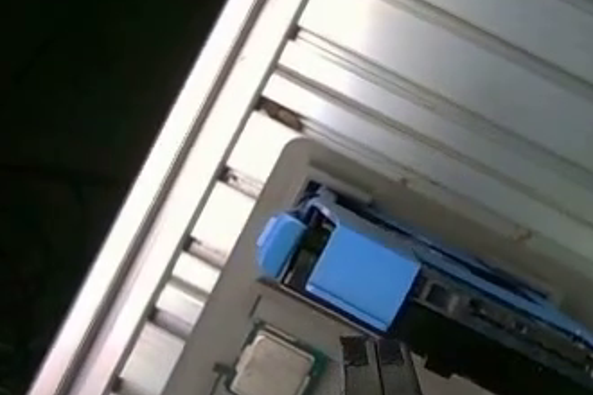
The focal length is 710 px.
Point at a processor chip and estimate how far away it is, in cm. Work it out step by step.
Pixel: (274, 368)
Endpoints: (239, 356), (305, 389)
Apparent span = √((305 − 239)² + (389 − 356)²) = 74 px
True span ≈ 3.5 cm
Depth = focal length × true span ÷ apparent span = 710 × 3.5 ÷ 74 = 33.6 cm
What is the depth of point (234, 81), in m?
0.362
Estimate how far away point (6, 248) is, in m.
1.204
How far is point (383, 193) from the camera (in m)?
0.353
